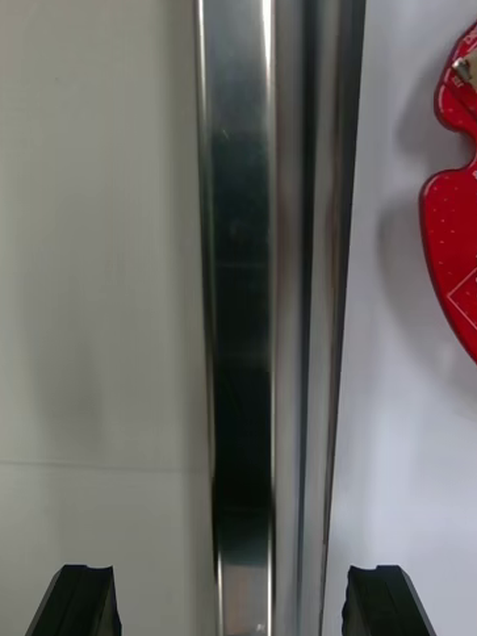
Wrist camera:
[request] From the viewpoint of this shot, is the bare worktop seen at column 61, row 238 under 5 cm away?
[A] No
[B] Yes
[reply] [A]
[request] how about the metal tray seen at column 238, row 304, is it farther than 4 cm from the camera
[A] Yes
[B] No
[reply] [A]
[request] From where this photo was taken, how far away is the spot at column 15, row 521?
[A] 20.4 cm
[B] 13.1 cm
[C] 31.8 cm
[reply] [B]
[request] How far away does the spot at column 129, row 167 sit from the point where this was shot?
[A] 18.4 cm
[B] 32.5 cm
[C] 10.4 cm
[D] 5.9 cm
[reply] [C]
